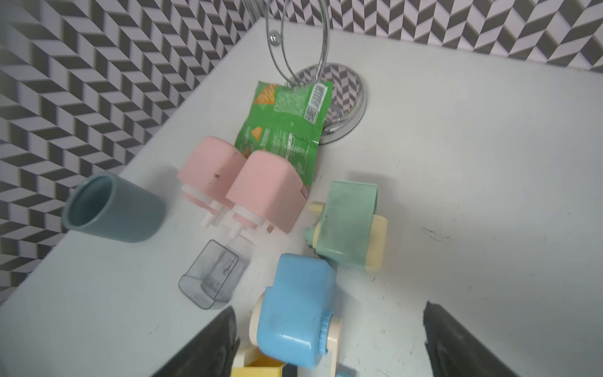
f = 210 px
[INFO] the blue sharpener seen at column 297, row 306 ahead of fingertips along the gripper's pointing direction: 6.4 cm.
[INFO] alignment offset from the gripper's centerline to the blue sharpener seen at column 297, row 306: Left 1.9 cm; down 7.9 cm.
